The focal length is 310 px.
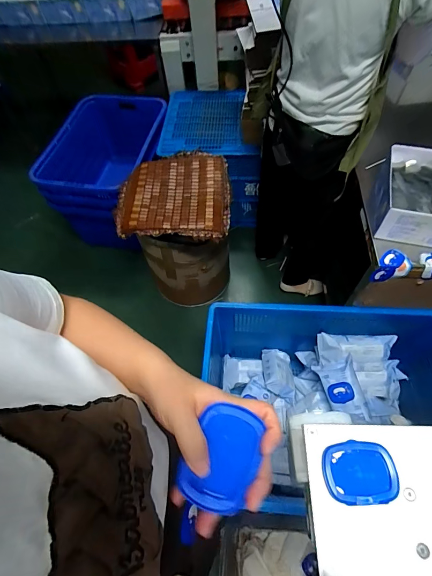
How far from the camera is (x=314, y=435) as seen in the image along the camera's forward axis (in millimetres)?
390

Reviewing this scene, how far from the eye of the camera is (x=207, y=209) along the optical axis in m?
1.12

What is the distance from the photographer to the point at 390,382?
1.08 m

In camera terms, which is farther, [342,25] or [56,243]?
[56,243]

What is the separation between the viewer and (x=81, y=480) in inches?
8.19

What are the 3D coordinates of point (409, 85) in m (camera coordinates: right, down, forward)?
(0.846, -0.885, 1.352)

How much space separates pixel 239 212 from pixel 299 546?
1437 millimetres

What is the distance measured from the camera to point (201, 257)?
1216 mm

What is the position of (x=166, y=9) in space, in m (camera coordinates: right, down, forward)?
(-0.221, -1.239, 1.378)

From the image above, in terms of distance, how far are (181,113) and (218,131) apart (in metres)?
0.23

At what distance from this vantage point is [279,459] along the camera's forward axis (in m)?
0.99

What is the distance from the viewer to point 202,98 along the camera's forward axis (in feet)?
5.01

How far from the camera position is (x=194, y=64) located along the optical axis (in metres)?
1.58

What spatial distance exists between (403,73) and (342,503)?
5.310 ft

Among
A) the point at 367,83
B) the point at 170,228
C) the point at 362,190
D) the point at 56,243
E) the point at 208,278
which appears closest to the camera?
the point at 367,83

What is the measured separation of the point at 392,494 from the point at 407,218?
624mm

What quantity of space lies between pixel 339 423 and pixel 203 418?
8.87 inches

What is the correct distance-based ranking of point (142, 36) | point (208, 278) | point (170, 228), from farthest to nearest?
point (142, 36) > point (208, 278) > point (170, 228)

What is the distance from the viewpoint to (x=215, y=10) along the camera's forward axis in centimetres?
136.0

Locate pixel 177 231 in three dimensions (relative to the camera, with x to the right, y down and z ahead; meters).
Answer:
(-0.135, -0.196, 1.075)

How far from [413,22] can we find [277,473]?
4.085 ft

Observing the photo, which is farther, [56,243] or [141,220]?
[56,243]

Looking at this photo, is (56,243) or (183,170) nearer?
(183,170)
